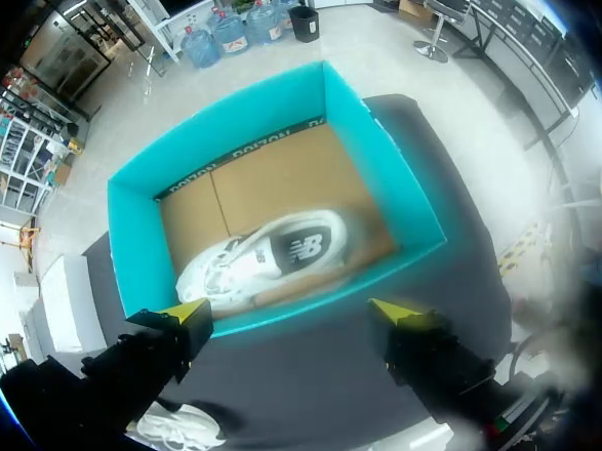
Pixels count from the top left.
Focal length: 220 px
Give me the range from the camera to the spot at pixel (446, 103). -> Approx. 116.3 cm.
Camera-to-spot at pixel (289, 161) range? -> Approx. 37.8 cm.
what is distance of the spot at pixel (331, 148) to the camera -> Approx. 37.3 cm.
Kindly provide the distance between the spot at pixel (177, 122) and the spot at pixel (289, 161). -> Approx. 161.3 cm.
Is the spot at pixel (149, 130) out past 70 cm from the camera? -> Yes.
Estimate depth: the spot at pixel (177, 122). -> Approx. 142.5 cm.
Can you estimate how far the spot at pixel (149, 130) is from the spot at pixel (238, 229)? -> Approx. 189.2 cm.
